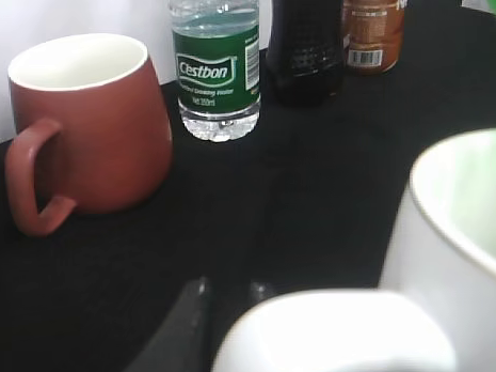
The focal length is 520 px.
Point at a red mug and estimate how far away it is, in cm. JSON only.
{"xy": [89, 121], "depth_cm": 27.5}
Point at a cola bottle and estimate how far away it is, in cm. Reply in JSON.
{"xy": [307, 21], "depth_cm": 38.2}
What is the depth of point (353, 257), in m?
0.269
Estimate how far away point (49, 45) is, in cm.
32.5
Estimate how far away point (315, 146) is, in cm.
35.7
